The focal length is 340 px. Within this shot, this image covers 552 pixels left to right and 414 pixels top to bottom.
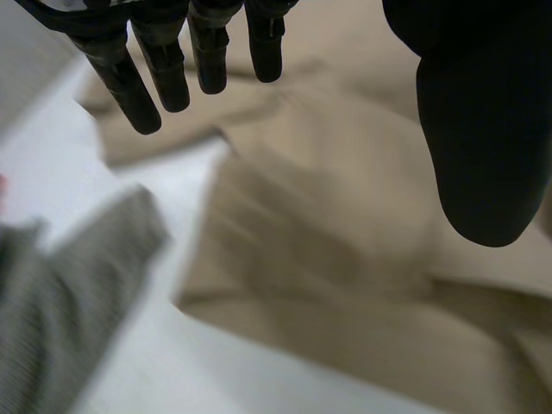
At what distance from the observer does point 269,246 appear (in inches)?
9.22

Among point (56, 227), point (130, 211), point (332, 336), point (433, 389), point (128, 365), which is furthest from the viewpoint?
point (56, 227)

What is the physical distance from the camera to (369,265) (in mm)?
201

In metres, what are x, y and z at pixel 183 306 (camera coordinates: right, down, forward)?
(-0.068, 0.071, 0.246)

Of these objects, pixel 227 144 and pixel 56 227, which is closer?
pixel 227 144

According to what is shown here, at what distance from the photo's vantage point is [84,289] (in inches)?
10.21

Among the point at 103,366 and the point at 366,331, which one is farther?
the point at 103,366

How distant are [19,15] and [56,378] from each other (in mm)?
616

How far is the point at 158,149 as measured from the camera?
1.197 feet

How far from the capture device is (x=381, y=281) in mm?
196

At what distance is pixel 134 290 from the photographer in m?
0.26

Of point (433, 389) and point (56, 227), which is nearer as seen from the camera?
point (433, 389)

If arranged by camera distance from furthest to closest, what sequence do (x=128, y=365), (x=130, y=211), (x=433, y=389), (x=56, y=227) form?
(x=56, y=227) → (x=130, y=211) → (x=128, y=365) → (x=433, y=389)

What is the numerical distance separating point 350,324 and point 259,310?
0.06m

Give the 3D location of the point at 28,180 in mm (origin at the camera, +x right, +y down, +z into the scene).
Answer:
(-350, -41, 474)

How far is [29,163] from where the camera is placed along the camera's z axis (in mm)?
506

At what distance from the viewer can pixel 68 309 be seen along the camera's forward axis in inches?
9.97

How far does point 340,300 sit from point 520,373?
0.09 metres

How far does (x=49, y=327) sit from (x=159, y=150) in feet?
0.64

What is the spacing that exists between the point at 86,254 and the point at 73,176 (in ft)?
0.64

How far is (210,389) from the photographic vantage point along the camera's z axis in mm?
213

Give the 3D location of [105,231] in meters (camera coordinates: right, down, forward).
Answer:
(-0.143, 0.018, 0.282)
